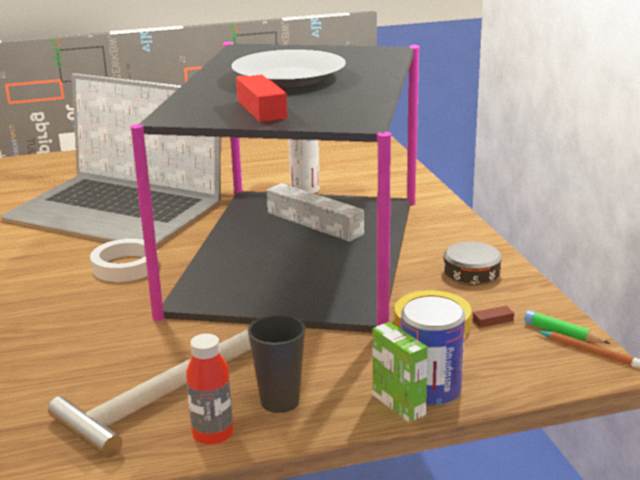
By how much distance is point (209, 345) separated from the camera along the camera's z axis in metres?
0.995

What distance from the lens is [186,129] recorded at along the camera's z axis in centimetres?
116.4

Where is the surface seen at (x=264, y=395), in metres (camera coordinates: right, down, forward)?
(-0.065, 0.181, 1.077)

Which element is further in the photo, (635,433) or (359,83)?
(635,433)

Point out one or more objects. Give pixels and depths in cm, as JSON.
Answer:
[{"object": "can", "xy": [472, 263], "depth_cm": 134.6}, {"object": "block", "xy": [493, 316], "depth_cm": 125.0}]

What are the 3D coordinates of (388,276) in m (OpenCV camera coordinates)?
(0.089, 0.047, 1.198)

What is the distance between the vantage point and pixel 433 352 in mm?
1052

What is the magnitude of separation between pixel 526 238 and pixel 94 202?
0.935 metres

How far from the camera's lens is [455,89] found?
4551 millimetres

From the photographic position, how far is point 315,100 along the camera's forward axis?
4.121ft

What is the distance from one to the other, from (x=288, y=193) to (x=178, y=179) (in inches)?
9.41

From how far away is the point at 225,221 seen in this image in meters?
1.562

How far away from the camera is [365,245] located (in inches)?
57.63

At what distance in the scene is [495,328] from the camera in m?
1.246

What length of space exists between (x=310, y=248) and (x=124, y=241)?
295 mm

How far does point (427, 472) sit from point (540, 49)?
2.959 feet

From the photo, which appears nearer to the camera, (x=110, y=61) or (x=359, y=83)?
(x=359, y=83)

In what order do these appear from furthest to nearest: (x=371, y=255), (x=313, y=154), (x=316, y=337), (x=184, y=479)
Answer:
(x=313, y=154) → (x=371, y=255) → (x=316, y=337) → (x=184, y=479)
